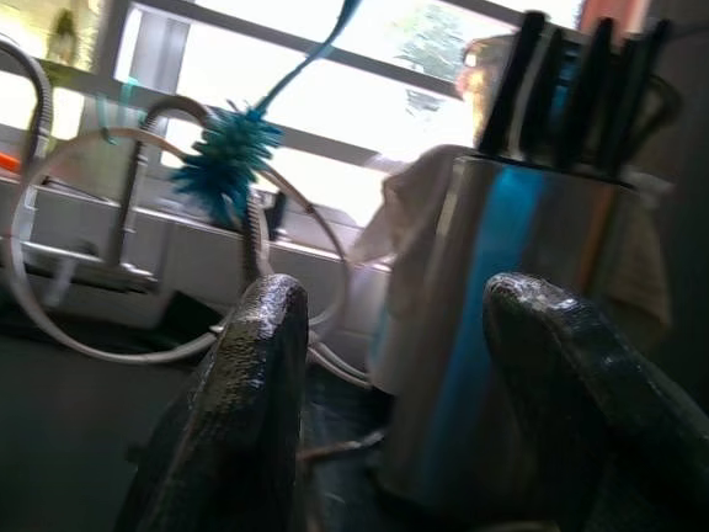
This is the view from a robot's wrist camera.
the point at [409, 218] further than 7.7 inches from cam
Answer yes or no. yes
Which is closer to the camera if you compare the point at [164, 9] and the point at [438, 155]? the point at [438, 155]
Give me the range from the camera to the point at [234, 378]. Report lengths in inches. 2.5 inches
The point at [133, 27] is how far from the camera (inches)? 20.9 inches
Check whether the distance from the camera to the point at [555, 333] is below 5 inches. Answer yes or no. yes
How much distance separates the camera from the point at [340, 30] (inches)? 18.9 inches
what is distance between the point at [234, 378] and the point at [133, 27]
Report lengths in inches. 23.3 inches
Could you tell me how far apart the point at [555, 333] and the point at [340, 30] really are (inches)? 18.7 inches
